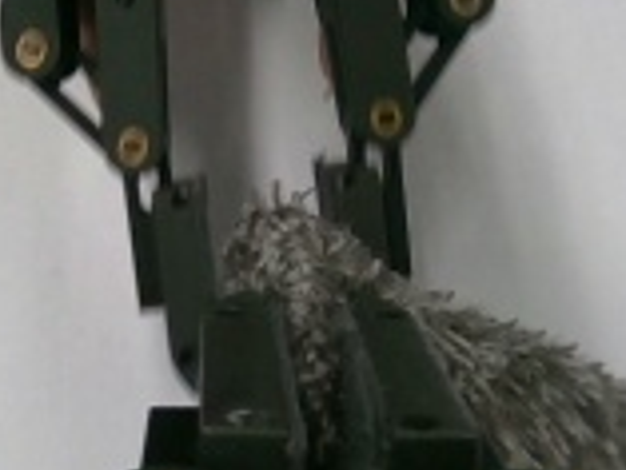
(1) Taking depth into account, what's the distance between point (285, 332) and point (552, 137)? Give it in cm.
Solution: Close to 14.6 cm.
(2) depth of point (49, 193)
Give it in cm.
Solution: Somewhere near 20.8 cm.
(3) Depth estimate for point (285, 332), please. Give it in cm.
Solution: 9.5 cm, roughly.
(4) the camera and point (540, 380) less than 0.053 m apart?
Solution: no
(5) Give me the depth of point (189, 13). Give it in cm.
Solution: Around 23.6 cm.
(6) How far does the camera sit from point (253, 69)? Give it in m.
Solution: Estimated at 0.229 m.
